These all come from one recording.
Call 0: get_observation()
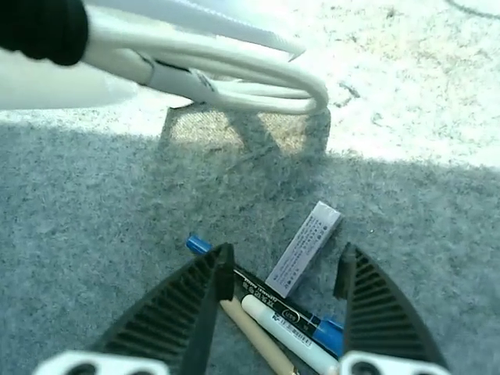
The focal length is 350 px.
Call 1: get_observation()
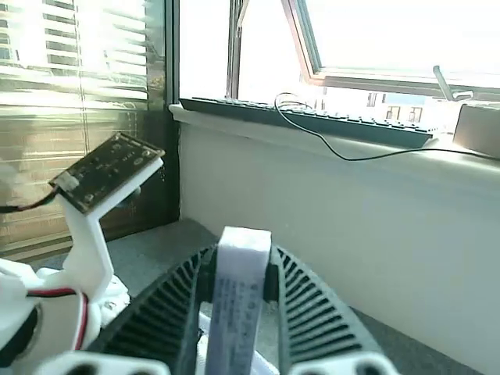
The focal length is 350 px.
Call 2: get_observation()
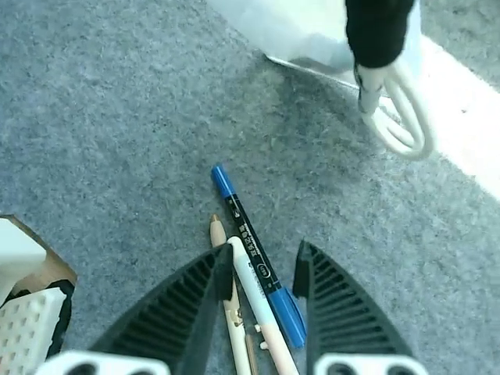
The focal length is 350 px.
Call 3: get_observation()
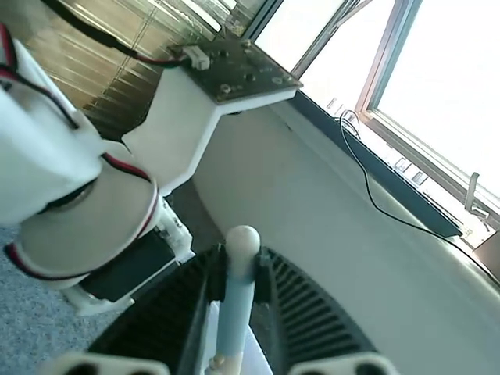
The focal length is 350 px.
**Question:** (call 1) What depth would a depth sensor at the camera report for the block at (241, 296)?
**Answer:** 11.8 centimeters.

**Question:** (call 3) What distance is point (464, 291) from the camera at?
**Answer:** 39.3 centimeters.

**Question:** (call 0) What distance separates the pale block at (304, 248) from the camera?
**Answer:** 21.2 centimeters.

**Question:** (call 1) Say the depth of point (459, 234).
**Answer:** 42.6 centimeters.

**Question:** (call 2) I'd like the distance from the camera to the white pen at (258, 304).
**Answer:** 24.3 centimeters.

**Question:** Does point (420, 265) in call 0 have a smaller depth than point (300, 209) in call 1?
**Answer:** Yes.

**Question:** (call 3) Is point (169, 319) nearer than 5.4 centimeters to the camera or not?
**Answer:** No.

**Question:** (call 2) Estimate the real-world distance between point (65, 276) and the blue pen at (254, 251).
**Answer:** 13.8 centimeters.

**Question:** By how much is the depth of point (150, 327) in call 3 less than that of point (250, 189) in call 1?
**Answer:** 57.2 centimeters.

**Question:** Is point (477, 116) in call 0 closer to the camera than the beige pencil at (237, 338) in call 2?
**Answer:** Yes.

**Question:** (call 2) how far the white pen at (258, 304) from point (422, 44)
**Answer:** 24.9 centimeters.

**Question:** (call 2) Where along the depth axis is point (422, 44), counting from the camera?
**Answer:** 29.7 centimeters.

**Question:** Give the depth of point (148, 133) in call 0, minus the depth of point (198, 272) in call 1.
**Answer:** 16.2 centimeters.

